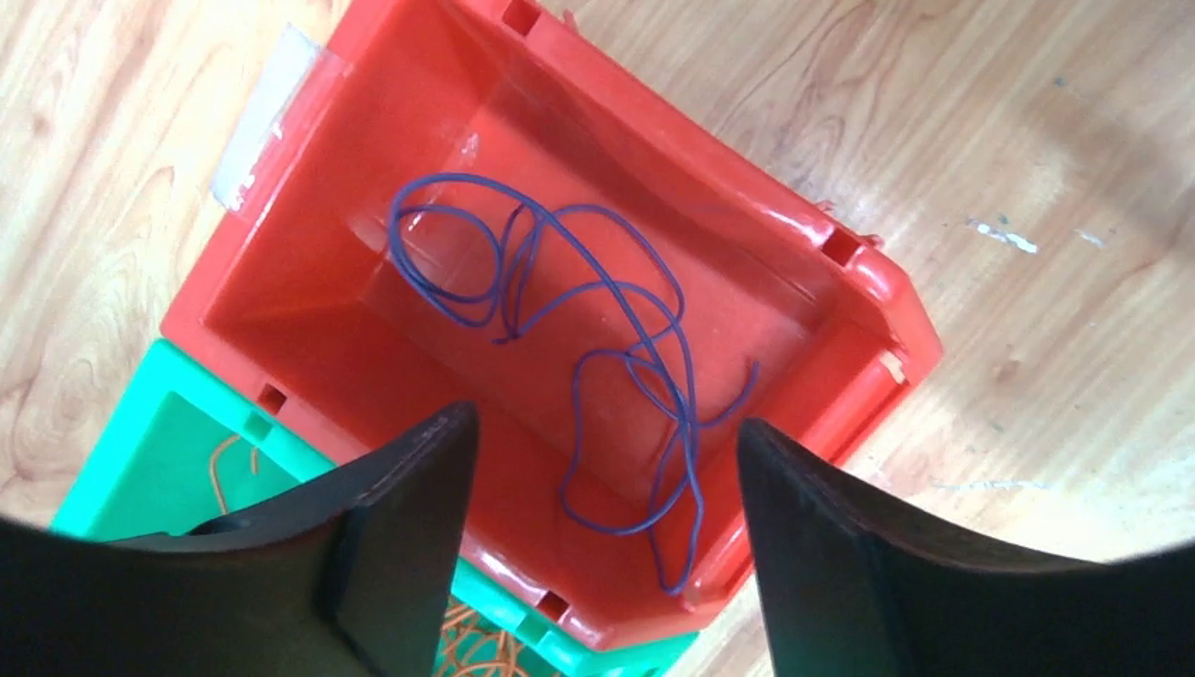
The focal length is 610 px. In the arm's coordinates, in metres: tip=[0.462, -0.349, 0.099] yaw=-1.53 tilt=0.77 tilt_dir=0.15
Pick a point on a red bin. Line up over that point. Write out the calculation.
Red bin: pixel (846, 268)
Spot straight below the gripper: (630, 373)
Offset right in the picture ≈ 0.054 m
Offset up in the picture ≈ 0.038 m
Picture right, in the arm's axes = (cos(yaw), sin(yaw)) = (cos(-1.53), sin(-1.53)) = (0.041, -0.999)
Picture up, in the arm's axes = (-sin(yaw), cos(yaw)) = (0.999, 0.041)
Move = offset right * picture right + offset up * picture up = 0.054 * (0.041, -0.999) + 0.038 * (0.999, 0.041) = (0.040, -0.052) m
Target = tip + move = (0.462, -0.349) + (0.040, -0.052) = (0.502, -0.401) m
Length of the move = sqrt(0.040^2 + (-0.052)^2) = 0.066 m
Lined up to begin with (within 0.02 m)? 0.066 >= 0.02, so no
